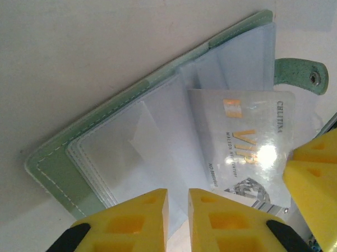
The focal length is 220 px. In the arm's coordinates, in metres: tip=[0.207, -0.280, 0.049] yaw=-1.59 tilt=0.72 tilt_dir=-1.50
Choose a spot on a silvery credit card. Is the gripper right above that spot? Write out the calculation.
Silvery credit card: at (248, 146)
Where the gripper would land: (139, 167)
Error right in the image: about 0.048 m
Error up in the image: about 0.008 m
Image right, in the arm's axes = (cos(yaw), sin(yaw)) = (cos(-1.59), sin(-1.59)) = (-0.019, -1.000)
Image up, in the arm's axes = (-sin(yaw), cos(yaw)) = (1.000, -0.019)
Move = error right * image right + error up * image up = 0.048 * (-0.019, -1.000) + 0.008 * (1.000, -0.019) = (0.007, -0.048) m
Target = tip + move = (0.207, -0.280) + (0.007, -0.048) = (0.214, -0.328) m
Distance to move = sqrt(0.007^2 + (-0.048)^2) = 0.049 m
Lined up (within 0.02 m)? 0.049 >= 0.02, so no
